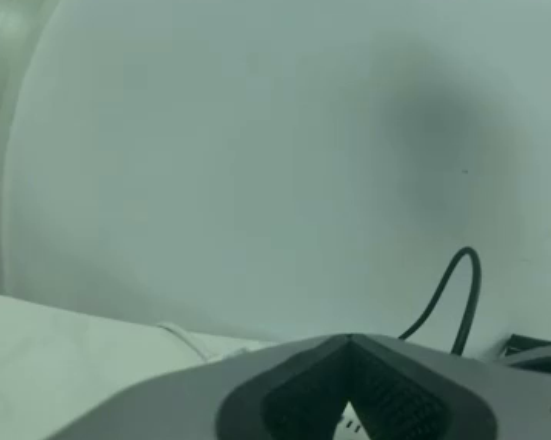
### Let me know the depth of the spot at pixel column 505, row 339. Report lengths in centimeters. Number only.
20.6

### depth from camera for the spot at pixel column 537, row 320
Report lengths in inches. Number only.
7.3

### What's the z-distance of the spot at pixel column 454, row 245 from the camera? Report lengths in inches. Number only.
8.5

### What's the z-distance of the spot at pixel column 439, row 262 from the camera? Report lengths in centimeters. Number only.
22.4

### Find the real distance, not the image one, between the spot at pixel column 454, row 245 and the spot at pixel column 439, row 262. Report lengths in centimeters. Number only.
2.8

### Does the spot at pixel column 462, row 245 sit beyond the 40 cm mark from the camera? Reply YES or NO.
NO

